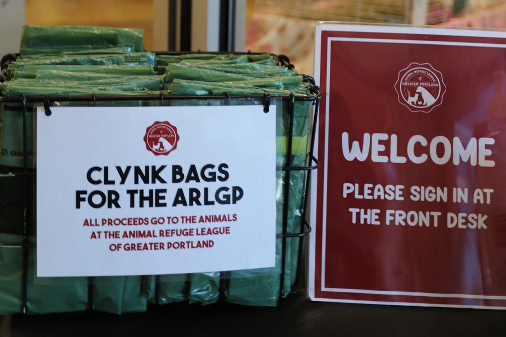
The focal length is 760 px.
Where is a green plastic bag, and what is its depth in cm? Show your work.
Location: (77, 39)
Edges: (21, 40), (142, 38)
Apparent size = √((142 − 21)² + (40 − 38)²) = 121 px
Physical size ≈ 14.4 cm
Depth = focal length × physical size ÷ apparent size = 760 × 14.4 ÷ 121 = 90.4 cm
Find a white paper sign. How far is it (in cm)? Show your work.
Location: (155, 190)
Edges: (38, 196), (273, 184)
Apparent size = √((273 − 38)² + (196 − 184)²) = 235 px
Physical size ≈ 22.8 cm
Depth = focal length × physical size ÷ apparent size = 760 × 22.8 ÷ 235 = 73.7 cm
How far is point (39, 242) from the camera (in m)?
0.728
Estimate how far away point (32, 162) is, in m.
0.732
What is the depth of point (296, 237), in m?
0.792
